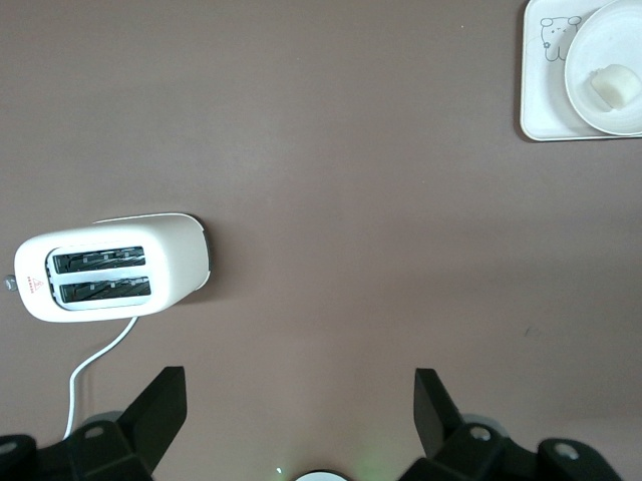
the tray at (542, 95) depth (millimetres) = 604
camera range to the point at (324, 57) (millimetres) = 615
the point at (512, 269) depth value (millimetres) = 655
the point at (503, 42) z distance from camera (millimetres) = 599
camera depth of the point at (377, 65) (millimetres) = 614
